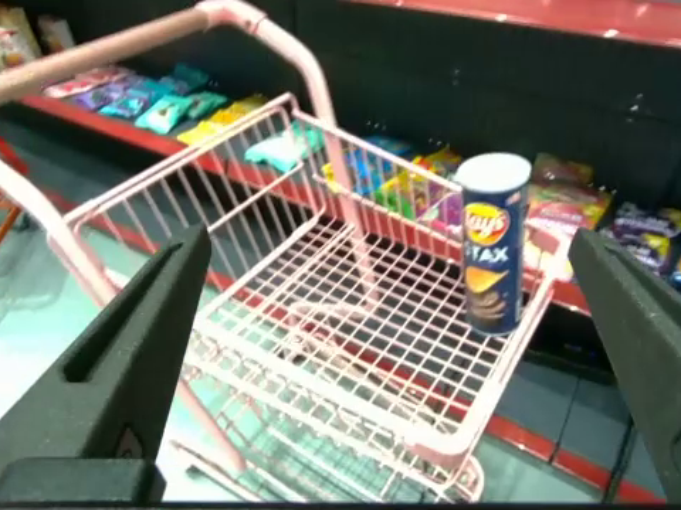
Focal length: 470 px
Prompt: From where this photo was taken, how far away is the white lid at (x=494, y=173)?
Response: about 17.8 inches

Prompt: How far from the camera would you say pixel (x=593, y=404) is?
Response: about 39.7 inches

Prompt: Camera-to-pixel (x=36, y=327) range?
Response: about 56.1 inches

Prompt: Pixel (x=17, y=353) vs pixel (x=538, y=390): is the first one nearer the camera? True or false?
Response: false

Prompt: In this picture, how far from the camera is pixel (x=616, y=133)?
Response: about 33.3 inches

Prompt: camera to pixel (x=548, y=139) distance pls
Response: about 36.2 inches

Prompt: From the camera, how far is pixel (x=478, y=145)?
Response: about 39.6 inches

